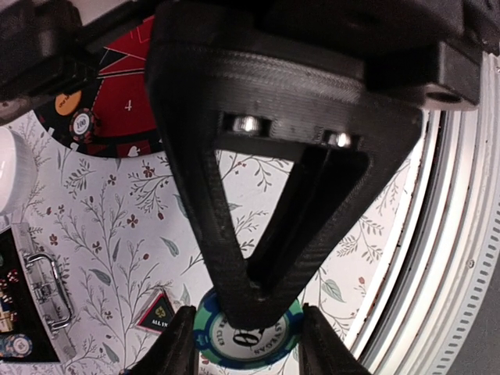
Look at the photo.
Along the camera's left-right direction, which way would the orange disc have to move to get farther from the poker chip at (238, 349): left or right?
left

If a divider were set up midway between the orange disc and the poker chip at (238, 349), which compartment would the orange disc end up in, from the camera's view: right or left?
left

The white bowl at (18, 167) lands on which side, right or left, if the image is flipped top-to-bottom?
left

